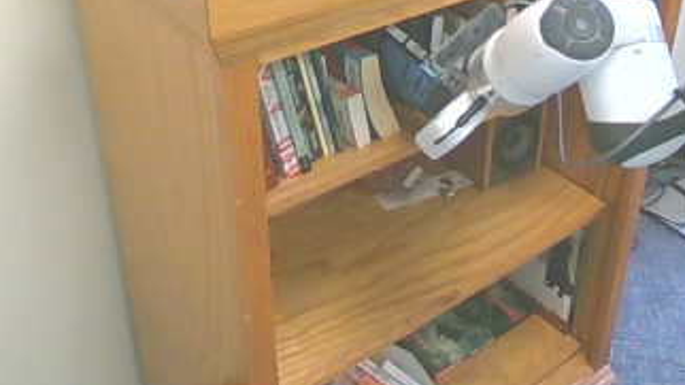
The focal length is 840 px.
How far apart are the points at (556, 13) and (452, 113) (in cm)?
18.6
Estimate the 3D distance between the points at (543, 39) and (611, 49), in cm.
9.5
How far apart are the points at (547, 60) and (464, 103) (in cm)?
16.1
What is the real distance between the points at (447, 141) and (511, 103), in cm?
8.6
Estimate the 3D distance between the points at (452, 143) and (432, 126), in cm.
2.8
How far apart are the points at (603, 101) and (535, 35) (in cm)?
11.5
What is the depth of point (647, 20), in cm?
84.9
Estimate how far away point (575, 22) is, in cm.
78.4
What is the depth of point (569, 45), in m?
0.78
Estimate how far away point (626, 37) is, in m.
0.83
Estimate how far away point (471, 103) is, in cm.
92.4
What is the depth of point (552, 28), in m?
0.78
